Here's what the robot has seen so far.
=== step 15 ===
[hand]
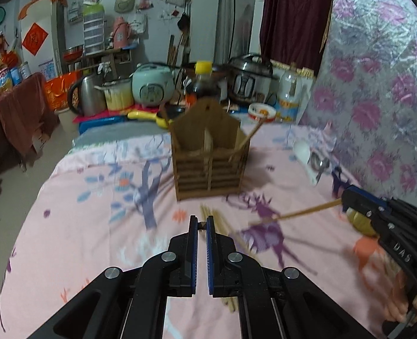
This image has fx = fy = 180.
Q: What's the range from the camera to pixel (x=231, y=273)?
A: 72 millimeters
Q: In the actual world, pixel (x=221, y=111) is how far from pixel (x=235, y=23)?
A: 1691 millimeters
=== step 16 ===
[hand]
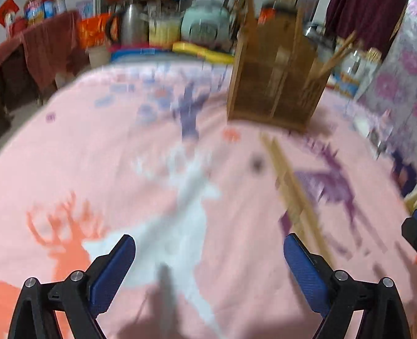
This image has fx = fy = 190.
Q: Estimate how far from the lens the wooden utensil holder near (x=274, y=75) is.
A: 242 millimeters
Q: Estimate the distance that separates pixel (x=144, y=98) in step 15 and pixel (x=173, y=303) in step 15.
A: 827 millimeters
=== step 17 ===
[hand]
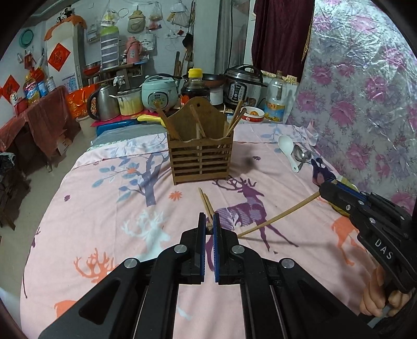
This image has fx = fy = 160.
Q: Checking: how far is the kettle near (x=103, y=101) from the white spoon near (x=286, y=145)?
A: 992 millimeters
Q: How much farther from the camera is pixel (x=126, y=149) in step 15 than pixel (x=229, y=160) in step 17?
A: 134 millimeters
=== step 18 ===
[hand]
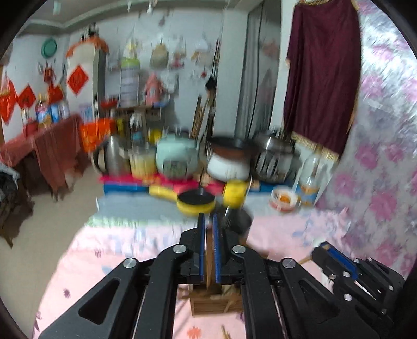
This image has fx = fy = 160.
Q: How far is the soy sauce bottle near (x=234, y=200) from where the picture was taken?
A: 239 millimeters
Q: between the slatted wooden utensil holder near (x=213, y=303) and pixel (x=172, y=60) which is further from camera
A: pixel (x=172, y=60)
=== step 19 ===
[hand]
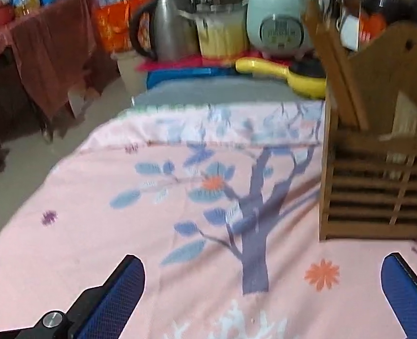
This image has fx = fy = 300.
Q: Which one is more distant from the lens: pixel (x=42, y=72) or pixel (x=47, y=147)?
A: pixel (x=47, y=147)
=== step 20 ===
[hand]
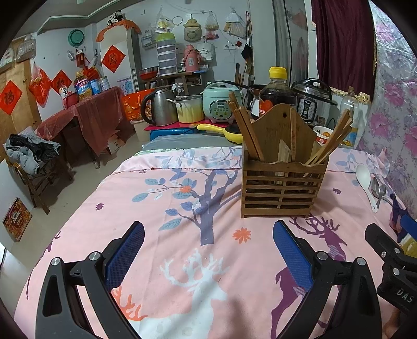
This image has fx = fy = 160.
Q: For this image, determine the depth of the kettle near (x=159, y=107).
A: 817 millimeters
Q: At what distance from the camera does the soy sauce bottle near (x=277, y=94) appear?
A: 238 millimeters
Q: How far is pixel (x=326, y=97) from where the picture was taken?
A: 605 millimeters
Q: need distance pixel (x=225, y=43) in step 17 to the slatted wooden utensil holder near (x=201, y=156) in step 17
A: 2153 millimeters
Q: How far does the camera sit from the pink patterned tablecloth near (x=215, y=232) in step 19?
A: 287 millimeters
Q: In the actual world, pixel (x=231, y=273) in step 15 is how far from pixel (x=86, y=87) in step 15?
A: 997 millimeters
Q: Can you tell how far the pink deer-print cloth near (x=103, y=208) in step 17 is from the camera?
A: 312 millimeters
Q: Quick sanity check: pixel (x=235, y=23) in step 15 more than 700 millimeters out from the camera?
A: yep
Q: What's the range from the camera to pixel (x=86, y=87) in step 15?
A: 698 millimeters
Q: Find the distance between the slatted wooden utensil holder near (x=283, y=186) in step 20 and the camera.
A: 244 millimeters
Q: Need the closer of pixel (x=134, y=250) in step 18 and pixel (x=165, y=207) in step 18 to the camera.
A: pixel (x=134, y=250) in step 18
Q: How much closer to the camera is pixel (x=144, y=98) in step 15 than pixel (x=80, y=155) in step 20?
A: 992 millimeters
